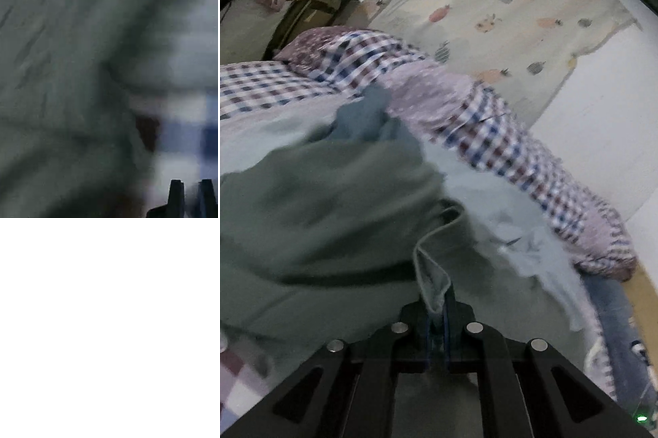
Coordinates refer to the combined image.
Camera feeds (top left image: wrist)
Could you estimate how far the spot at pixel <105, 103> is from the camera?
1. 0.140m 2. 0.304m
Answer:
1.
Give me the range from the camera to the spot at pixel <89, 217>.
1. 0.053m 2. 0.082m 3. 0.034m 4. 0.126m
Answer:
4.
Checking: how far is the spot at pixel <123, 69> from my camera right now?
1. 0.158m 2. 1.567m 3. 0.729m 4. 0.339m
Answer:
1.
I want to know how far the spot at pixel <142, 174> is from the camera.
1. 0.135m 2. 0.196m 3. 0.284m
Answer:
1.
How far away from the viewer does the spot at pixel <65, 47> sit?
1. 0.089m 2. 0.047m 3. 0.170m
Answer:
3.
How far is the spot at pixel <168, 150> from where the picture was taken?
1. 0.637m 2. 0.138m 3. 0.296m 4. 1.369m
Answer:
2.
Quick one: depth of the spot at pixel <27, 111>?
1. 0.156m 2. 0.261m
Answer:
1.
